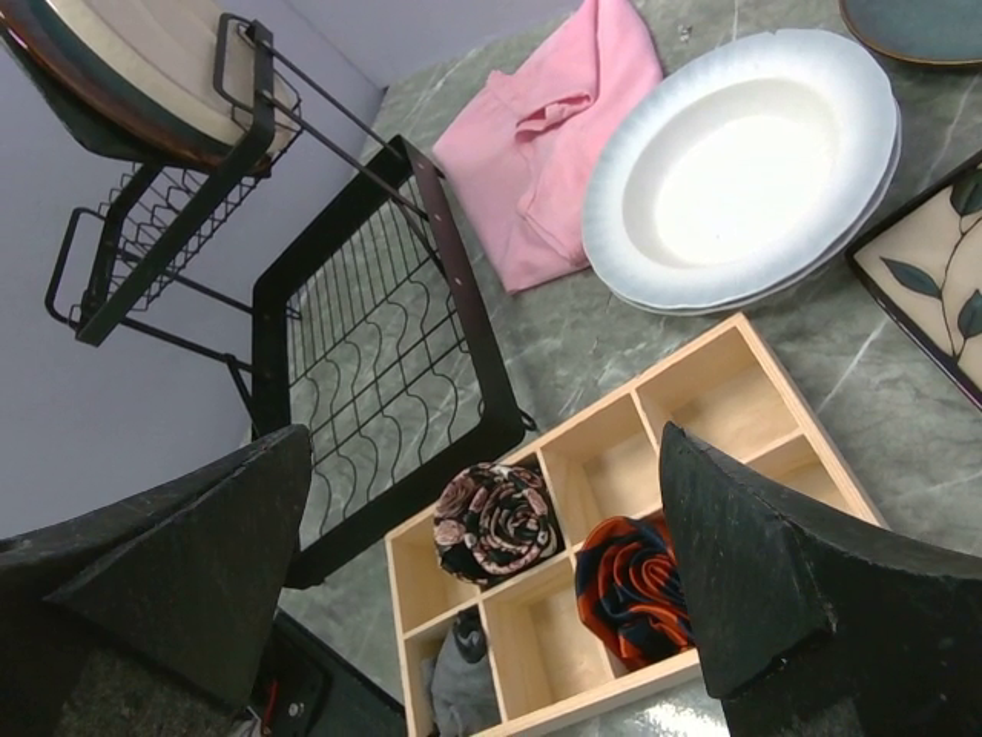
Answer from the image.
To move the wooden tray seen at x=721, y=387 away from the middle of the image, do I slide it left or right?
Right.
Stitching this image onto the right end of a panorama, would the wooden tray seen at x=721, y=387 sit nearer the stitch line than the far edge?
No.
